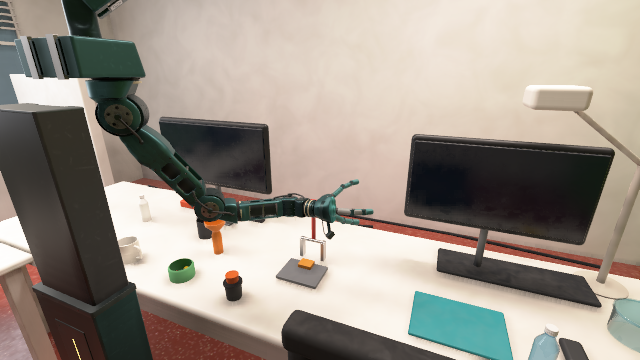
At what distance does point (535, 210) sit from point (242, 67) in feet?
10.565

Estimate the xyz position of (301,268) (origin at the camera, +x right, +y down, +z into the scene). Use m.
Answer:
(-0.079, 0.377, 1.278)

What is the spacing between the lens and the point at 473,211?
1.196 meters

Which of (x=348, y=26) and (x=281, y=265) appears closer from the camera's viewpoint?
(x=281, y=265)

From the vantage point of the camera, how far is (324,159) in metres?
3.423

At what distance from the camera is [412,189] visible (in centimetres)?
126.3

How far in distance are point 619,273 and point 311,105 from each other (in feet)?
10.256

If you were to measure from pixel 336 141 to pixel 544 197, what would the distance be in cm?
235.2

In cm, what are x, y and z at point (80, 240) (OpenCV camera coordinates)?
(-51.4, 13.0, 64.5)

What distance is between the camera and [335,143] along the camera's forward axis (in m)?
3.311

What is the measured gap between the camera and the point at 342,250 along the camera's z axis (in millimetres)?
1440

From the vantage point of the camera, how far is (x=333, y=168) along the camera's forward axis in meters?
3.415

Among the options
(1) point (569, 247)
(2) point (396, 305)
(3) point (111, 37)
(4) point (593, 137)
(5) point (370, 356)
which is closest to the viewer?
(5) point (370, 356)

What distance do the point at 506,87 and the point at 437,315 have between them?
229.1 centimetres

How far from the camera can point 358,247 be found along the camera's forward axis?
146.5cm

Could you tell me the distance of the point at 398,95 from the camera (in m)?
2.904

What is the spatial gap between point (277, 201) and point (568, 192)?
101.5cm

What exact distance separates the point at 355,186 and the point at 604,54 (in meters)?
2.304

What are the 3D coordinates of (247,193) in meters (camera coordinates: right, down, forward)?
(-0.971, 0.181, 4.021)

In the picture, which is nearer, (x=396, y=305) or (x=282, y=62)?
(x=396, y=305)

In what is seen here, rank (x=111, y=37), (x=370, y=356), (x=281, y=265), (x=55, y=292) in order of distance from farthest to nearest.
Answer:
(x=111, y=37) → (x=281, y=265) → (x=55, y=292) → (x=370, y=356)

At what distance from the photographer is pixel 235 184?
63.18 inches

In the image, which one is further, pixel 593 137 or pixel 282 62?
pixel 282 62
